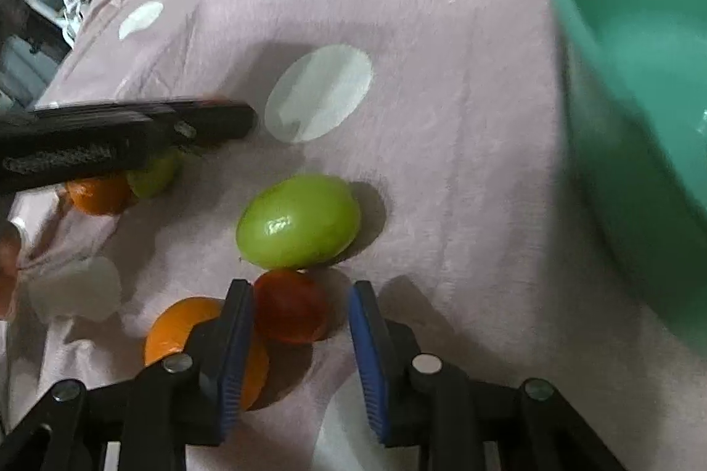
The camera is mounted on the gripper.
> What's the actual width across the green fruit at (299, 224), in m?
0.033 meters
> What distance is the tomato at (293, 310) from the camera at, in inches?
4.8 inches
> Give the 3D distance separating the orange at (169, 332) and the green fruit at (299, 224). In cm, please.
6.1 centimeters
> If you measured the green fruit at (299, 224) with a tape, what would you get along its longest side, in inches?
2.0 inches
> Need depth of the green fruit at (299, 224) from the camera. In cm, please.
13.4 centimeters
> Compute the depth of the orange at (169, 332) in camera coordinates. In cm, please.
12.0 centimeters
